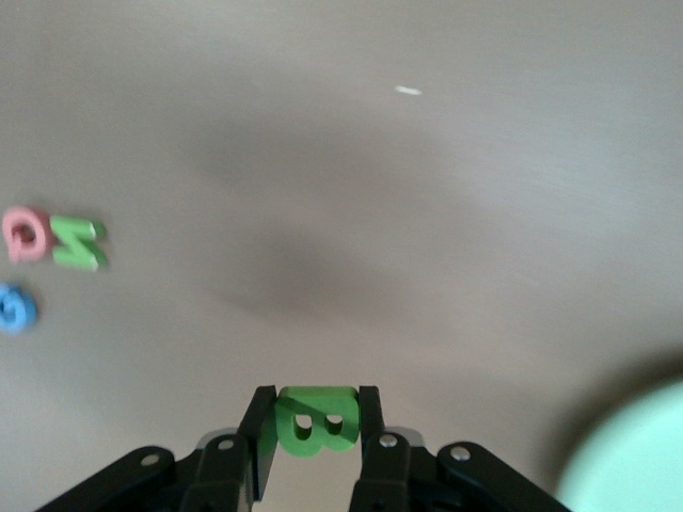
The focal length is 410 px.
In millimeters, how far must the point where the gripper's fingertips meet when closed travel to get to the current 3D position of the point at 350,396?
27

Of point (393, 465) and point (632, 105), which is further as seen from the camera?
point (632, 105)

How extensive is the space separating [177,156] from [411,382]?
0.191m

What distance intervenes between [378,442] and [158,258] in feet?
0.640

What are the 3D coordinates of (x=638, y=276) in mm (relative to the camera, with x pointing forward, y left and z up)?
(212, -152, -10)

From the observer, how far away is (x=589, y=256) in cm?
21.3

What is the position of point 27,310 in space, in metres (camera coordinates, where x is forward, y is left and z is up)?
(0.279, 0.216, -0.036)

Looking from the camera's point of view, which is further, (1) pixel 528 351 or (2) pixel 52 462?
(2) pixel 52 462

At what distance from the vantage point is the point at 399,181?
0.219 meters

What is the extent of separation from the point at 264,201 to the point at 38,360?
0.698ft

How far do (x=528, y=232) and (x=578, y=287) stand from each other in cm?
4.1

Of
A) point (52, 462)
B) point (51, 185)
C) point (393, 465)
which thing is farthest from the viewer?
point (52, 462)

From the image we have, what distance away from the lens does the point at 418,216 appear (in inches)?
8.74

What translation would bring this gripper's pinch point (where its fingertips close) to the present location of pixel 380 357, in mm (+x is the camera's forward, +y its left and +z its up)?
(83, -32, 0)

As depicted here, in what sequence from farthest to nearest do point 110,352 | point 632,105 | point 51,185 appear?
point 110,352 > point 51,185 > point 632,105

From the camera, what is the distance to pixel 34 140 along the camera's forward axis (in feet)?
0.823

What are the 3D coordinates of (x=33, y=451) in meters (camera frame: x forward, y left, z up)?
(0.319, 0.242, -0.151)

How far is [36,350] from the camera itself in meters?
0.293

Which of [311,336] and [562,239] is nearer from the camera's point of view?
[562,239]

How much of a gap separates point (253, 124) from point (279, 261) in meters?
0.078

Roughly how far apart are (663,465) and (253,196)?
0.276 meters

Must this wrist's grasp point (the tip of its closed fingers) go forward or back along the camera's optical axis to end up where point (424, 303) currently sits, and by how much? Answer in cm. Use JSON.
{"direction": "forward", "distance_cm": 7.0}

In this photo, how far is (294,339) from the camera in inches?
10.00

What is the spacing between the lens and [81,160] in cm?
24.8

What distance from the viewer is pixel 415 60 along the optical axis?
8.00 inches

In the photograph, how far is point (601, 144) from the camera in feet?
0.652

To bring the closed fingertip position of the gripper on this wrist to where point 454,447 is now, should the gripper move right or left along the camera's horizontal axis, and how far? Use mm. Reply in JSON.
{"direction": "right", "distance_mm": 40}
